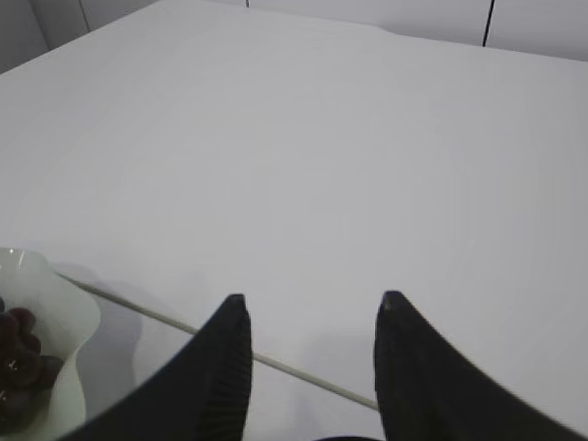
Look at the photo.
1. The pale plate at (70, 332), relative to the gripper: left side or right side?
Left for the pale plate at (70, 332).
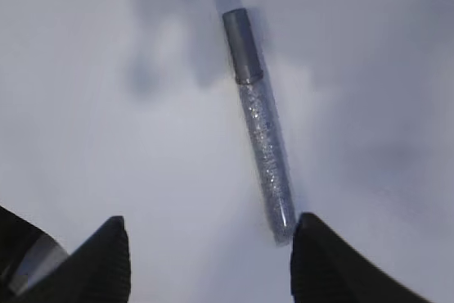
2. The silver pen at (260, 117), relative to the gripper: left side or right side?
Right for the silver pen at (260, 117).
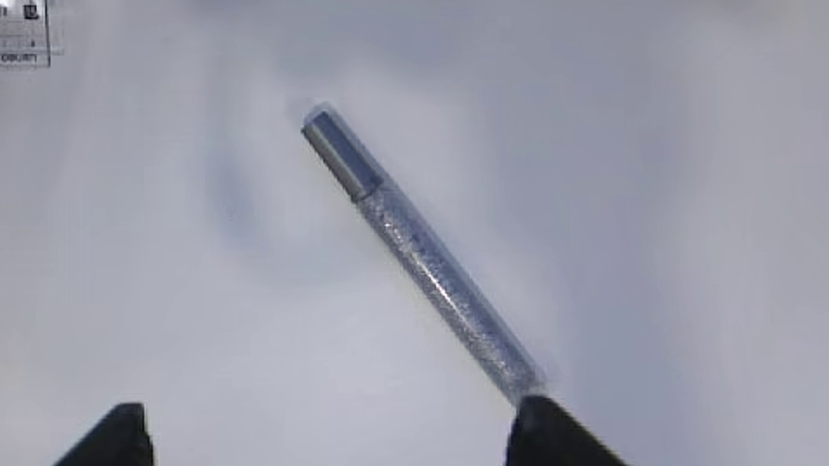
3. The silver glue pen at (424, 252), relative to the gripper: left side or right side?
Right for the silver glue pen at (424, 252).
